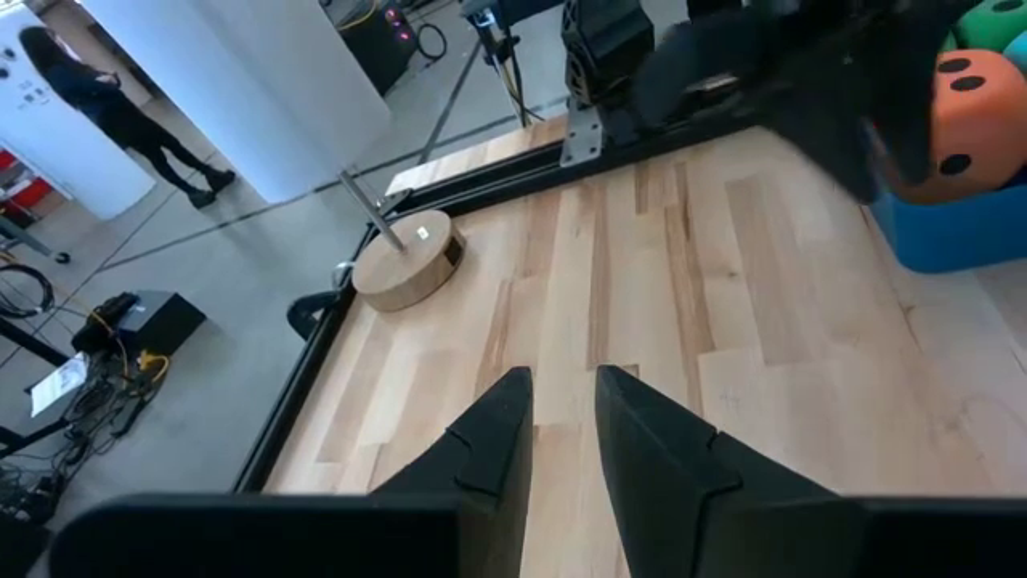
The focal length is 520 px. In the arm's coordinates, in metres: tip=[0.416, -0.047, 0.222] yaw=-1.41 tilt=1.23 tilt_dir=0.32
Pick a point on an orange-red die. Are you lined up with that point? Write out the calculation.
Orange-red die: pixel (963, 97)
Where the gripper would land, going straight down: below the picture
Offset right in the picture ~ 0.235 m
Offset up in the picture ~ 0.261 m
Picture right, in the arm's axes = (cos(yaw), sin(yaw)) = (cos(-1.41), sin(-1.41)) = (0.160, -0.987)
Picture up, in the arm's axes = (-sin(yaw), cos(yaw)) = (0.987, 0.160)
Move = offset right * picture right + offset up * picture up = 0.235 * (0.160, -0.987) + 0.261 * (0.987, 0.160) = (0.295, -0.190) m
Goal = tip + move = (0.416, -0.047) + (0.295, -0.190) = (0.711, -0.237) m
Length of the move = sqrt(0.295**2 + (-0.190)**2) = 0.351 m
Lined up (within 0.02 m)? 0.351 >= 0.02, so no
